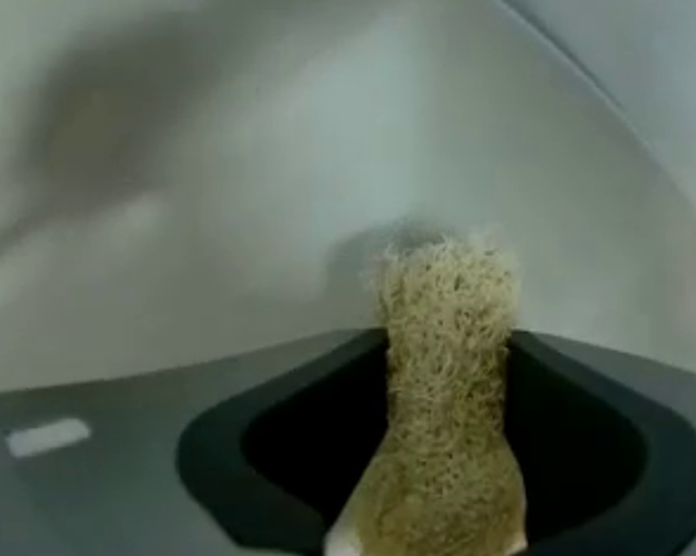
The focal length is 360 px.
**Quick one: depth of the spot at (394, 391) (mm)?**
102 mm

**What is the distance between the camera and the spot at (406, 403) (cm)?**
10.2 cm

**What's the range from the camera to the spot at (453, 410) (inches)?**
3.9 in

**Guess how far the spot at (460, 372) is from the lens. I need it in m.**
0.095 m

